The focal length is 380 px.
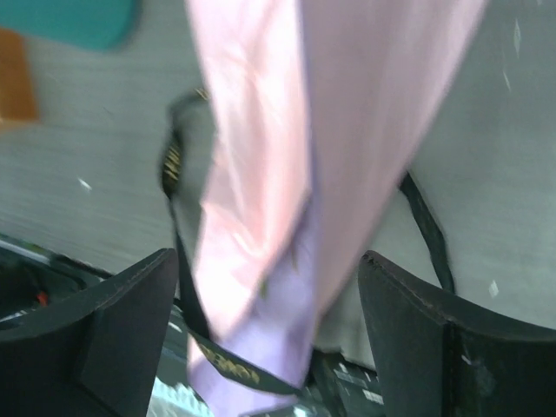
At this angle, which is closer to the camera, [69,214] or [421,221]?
[421,221]

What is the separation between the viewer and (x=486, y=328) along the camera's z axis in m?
0.072

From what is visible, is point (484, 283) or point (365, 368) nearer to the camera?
point (484, 283)

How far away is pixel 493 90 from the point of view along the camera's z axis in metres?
0.253

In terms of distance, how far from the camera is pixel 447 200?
0.907 feet

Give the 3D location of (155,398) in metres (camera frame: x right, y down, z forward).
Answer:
(-0.148, 0.231, 0.448)

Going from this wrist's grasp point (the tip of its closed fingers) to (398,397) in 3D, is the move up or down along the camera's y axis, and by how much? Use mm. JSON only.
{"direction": "down", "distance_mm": 33}

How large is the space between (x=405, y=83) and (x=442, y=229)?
11.1cm

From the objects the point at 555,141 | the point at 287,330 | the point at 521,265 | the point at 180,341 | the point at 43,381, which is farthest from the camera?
the point at 180,341

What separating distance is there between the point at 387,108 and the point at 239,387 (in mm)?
290

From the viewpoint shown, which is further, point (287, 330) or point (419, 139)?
point (287, 330)

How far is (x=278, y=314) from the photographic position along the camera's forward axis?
0.356m

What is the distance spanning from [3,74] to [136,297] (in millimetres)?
447

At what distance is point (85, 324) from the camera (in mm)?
78

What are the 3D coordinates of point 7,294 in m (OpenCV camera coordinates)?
(-0.333, 0.105, 0.451)

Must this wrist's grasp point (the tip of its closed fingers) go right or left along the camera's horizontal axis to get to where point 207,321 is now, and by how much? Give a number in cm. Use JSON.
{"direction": "left", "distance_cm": 5.4}

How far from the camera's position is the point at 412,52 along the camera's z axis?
26.8 cm

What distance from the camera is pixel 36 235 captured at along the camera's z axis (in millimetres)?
495

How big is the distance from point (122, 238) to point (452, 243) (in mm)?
342

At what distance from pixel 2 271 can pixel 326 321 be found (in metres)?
0.430

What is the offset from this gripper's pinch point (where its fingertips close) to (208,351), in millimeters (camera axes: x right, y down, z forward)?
(-50, 94, 148)

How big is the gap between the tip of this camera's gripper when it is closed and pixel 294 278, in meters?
0.199

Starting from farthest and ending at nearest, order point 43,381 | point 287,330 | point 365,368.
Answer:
1. point 287,330
2. point 365,368
3. point 43,381

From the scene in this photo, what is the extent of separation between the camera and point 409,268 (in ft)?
0.975

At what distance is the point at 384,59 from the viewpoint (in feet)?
0.891

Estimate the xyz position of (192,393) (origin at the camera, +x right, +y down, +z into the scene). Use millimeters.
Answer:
(-97, 210, 421)

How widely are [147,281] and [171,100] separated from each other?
0.946ft
